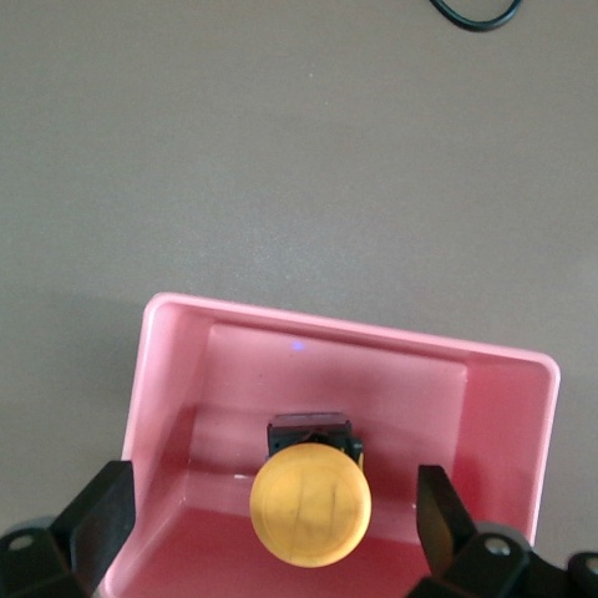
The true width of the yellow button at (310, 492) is four centimetres.
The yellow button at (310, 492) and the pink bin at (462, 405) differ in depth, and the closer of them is the yellow button.
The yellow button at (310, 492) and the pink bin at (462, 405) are eleven centimetres apart.
